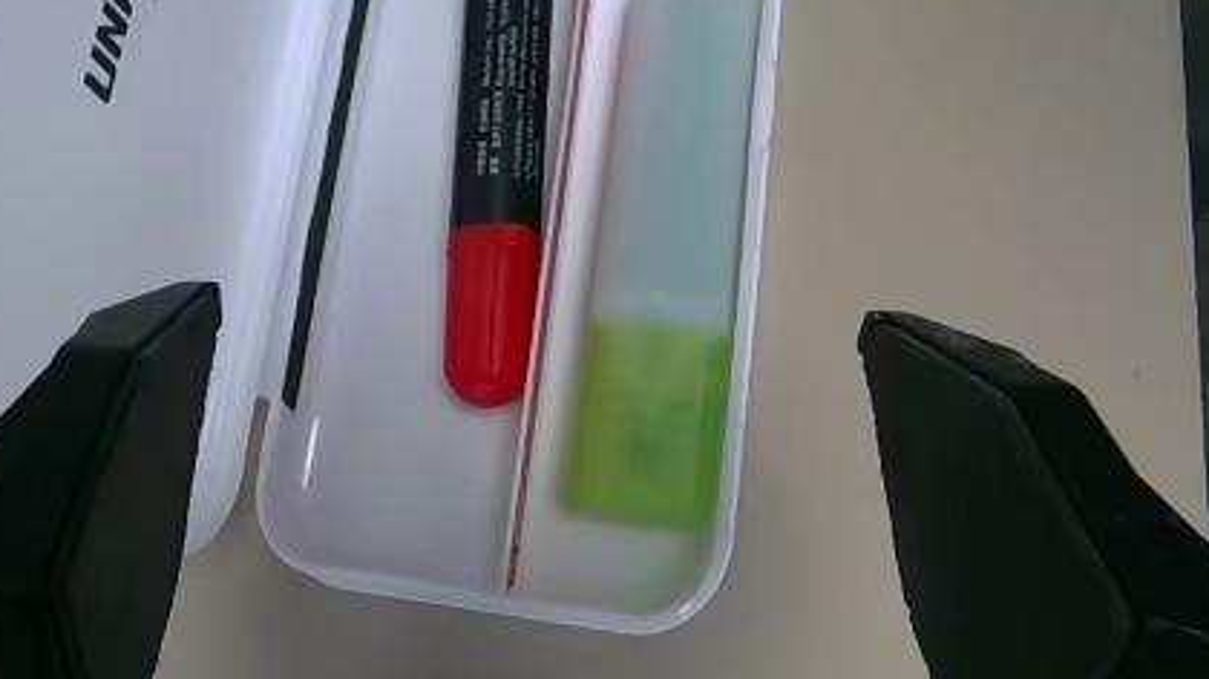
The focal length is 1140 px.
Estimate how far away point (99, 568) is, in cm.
8.6
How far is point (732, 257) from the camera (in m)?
0.22
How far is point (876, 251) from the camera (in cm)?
21.4
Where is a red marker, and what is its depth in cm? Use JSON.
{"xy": [493, 277], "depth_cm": 21.5}
